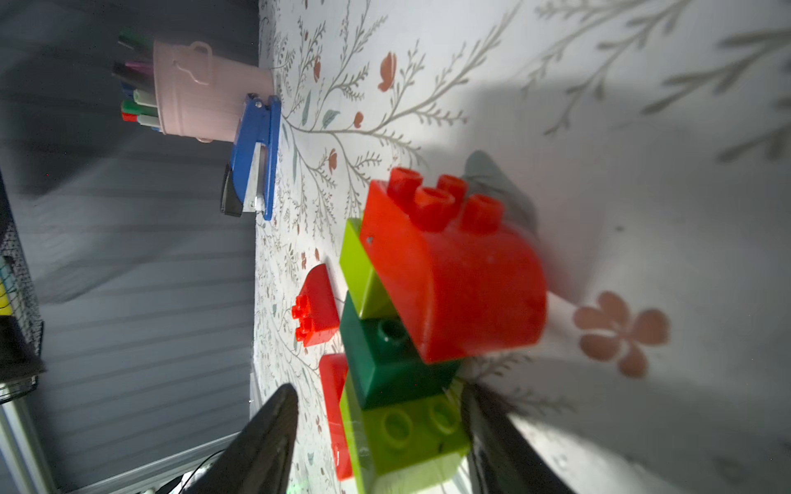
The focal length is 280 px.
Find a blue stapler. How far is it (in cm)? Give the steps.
Location: (248, 182)
Edge pixels: (246, 210), (257, 95)
Size in pixels = sqrt((257 - 246)^2 + (210 - 95)^2) = 116 px
Real size ≈ 13.3 cm
Depth = focal length * real size / size in pixels = 280 * 13.3 / 116 = 32.1 cm
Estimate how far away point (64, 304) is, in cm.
44.8
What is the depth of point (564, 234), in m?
0.07
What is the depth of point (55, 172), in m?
0.39
